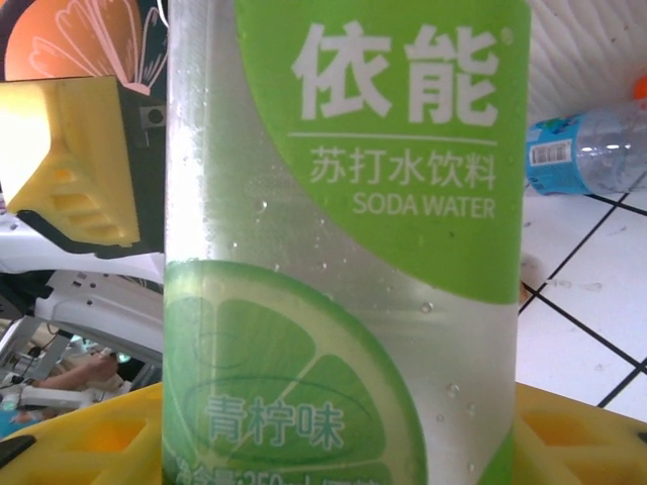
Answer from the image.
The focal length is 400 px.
In camera coordinates, pixel (x=465, y=73) has a depth of 5.1 centimeters.
The camera is separated from pixel (x=58, y=223) by 11.9 centimeters.
Looking through the camera, pixel (x=499, y=441) is about 5.6 centimeters away.
The camera sees pixel (x=44, y=76) at a depth of 60.6 centimeters.
The z-distance from the camera to pixel (x=343, y=457) is 5.2 centimeters.
Depth-wise, of pixel (x=594, y=106) and pixel (x=28, y=195), the nearer is pixel (x=28, y=195).
